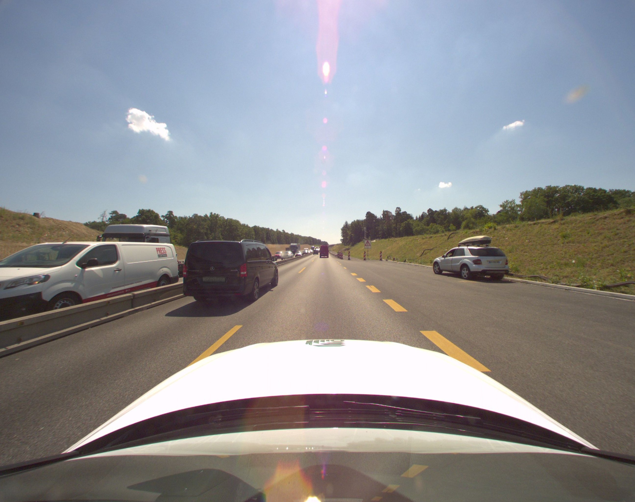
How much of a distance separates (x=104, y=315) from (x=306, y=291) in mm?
5661

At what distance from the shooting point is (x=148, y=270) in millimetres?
7783

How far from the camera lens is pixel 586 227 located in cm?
1311

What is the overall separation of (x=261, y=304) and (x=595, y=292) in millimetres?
11386

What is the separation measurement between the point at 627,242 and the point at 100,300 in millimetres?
19351

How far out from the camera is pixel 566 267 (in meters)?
11.3

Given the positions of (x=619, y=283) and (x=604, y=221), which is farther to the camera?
(x=604, y=221)

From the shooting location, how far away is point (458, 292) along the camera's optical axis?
8585 mm

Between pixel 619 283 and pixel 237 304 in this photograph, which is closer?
pixel 237 304

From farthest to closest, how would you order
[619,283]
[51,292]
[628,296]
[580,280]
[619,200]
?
[619,200] > [580,280] > [619,283] > [628,296] > [51,292]

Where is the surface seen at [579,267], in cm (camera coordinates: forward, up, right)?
(940, -68, 1018)

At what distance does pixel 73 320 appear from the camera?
15.1 feet

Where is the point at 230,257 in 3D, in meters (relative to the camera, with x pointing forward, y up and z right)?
(5.88, -0.20, -2.27)

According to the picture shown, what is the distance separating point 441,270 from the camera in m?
14.9

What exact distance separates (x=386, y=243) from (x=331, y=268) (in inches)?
1404

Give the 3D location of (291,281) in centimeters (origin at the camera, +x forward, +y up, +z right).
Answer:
(1212, -161, -157)

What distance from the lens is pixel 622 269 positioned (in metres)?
8.67

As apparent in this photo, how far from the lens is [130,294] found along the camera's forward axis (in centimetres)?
594

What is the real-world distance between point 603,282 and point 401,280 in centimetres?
732

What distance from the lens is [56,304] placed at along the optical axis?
528cm

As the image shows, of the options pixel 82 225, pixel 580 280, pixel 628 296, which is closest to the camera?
pixel 628 296

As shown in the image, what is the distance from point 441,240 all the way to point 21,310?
3229cm
